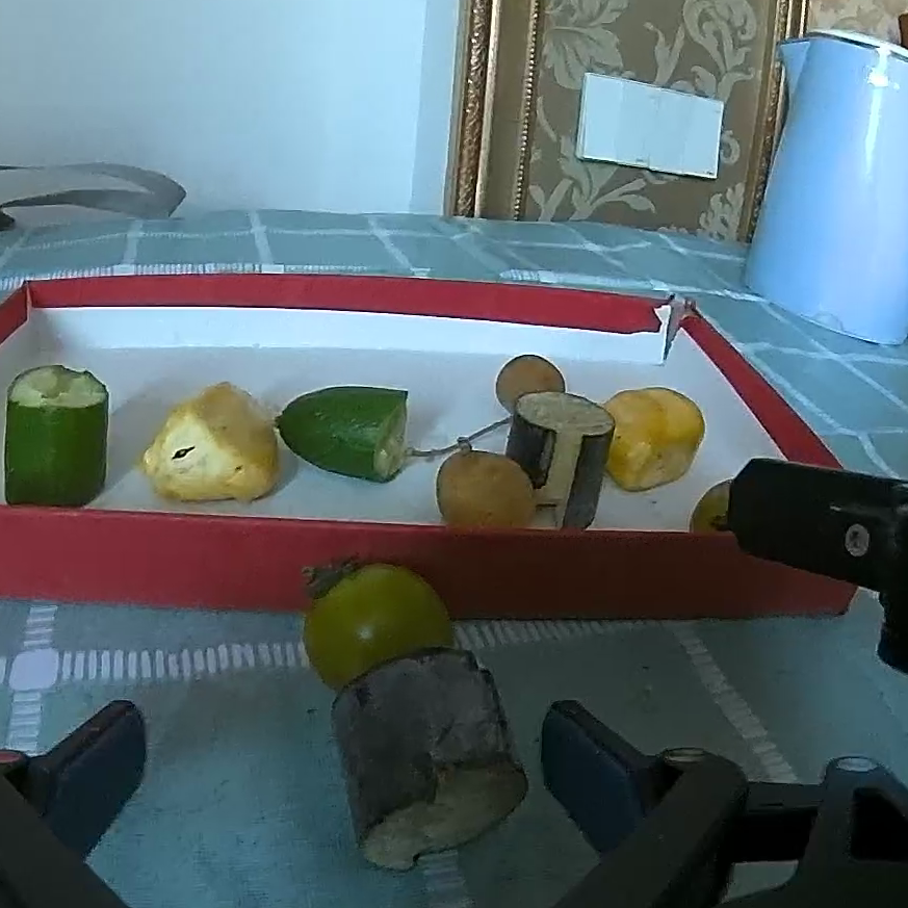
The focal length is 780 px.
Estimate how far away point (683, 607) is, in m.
0.210
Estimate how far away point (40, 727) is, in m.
0.172
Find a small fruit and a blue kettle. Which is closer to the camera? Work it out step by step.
Small fruit: pixel (371, 616), depth ~ 16.8 cm
Blue kettle: pixel (846, 244), depth ~ 46.3 cm
Compare the depths: 16.8 < 46.3
Closer to the camera: small fruit
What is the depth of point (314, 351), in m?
0.351
